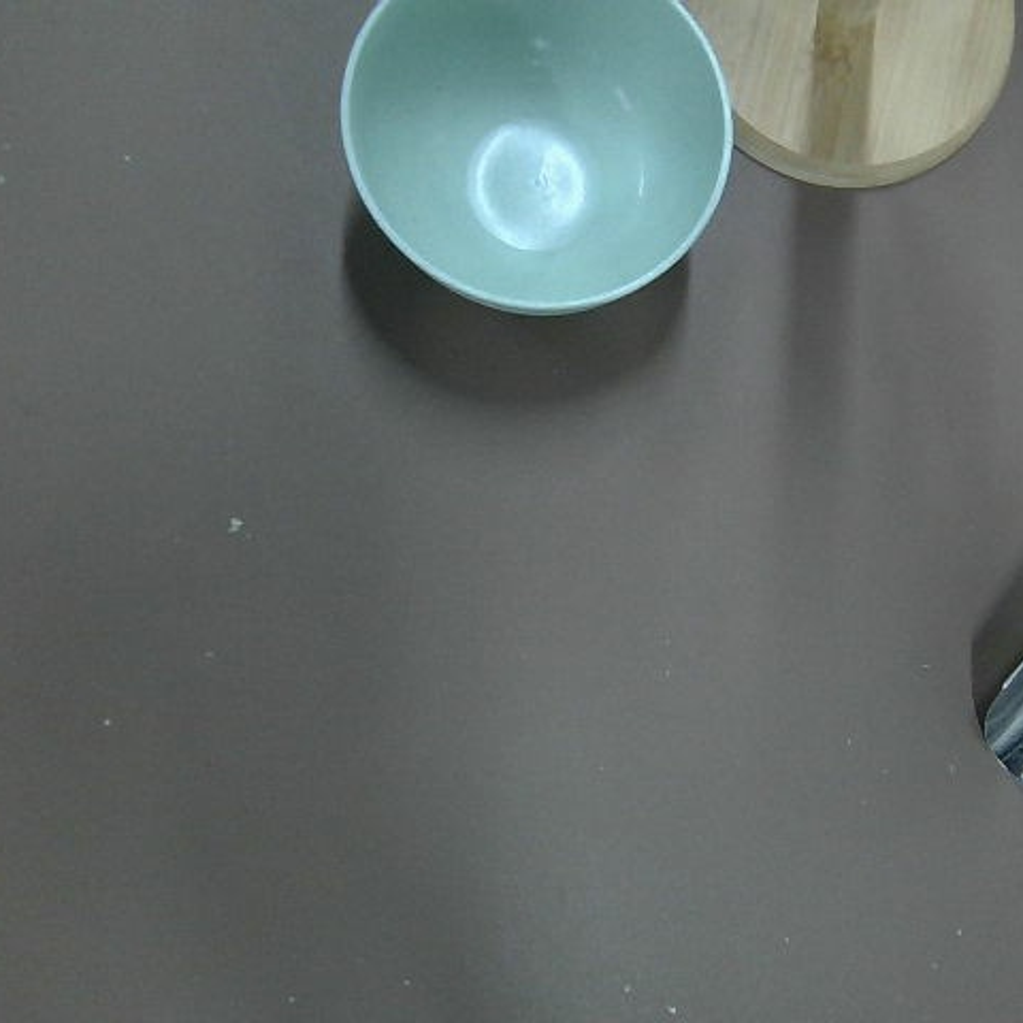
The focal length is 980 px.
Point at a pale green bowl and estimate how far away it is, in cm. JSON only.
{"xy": [538, 143], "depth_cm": 38.6}
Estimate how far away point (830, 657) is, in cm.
39.4
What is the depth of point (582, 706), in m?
0.380
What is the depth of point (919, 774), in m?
0.395
